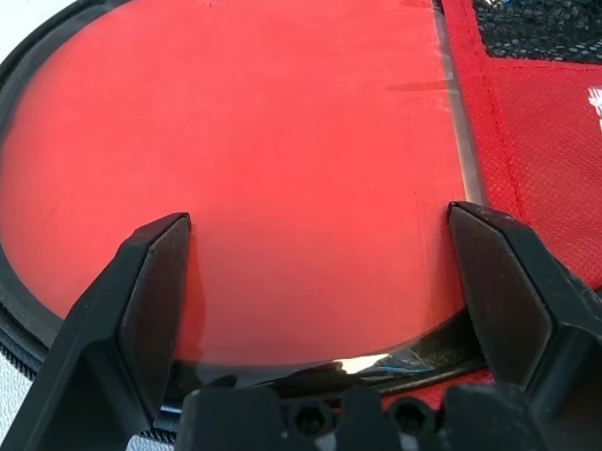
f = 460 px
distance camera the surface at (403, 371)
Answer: Looks like 108 millimeters.
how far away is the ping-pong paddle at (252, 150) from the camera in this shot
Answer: Roughly 140 millimeters.
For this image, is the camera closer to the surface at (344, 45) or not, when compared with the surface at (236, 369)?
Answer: No.
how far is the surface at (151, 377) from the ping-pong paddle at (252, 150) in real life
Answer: Just about 76 millimeters.
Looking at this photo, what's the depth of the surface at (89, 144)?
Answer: Looks like 144 millimeters.
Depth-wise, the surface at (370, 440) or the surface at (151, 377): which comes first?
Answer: The surface at (370, 440) is nearer.
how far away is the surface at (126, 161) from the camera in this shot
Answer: I'd say 141 millimeters.
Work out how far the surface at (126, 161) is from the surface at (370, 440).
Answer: Roughly 115 millimeters in a straight line.
